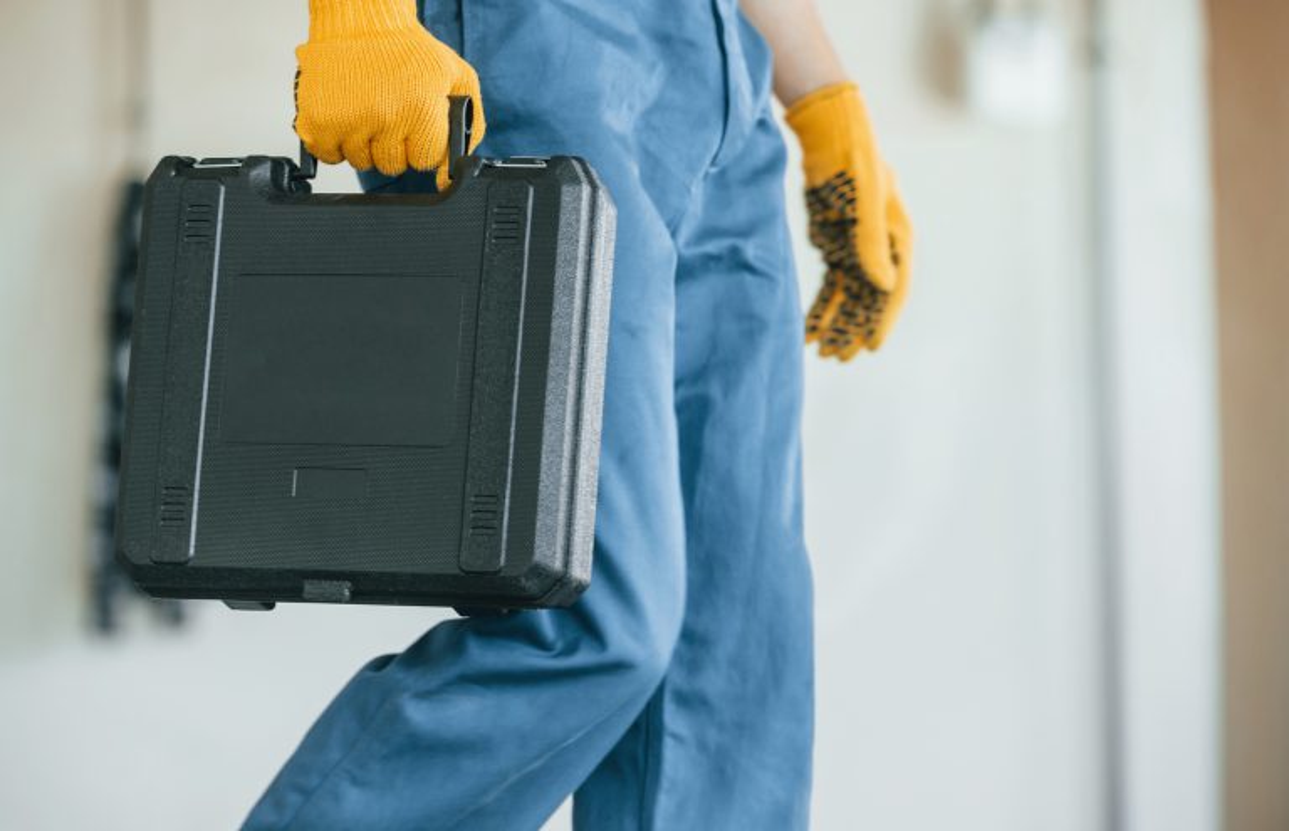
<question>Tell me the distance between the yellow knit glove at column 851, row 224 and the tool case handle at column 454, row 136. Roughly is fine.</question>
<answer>roughly 2 feet</answer>
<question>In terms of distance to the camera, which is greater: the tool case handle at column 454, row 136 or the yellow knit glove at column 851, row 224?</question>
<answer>The yellow knit glove.</answer>
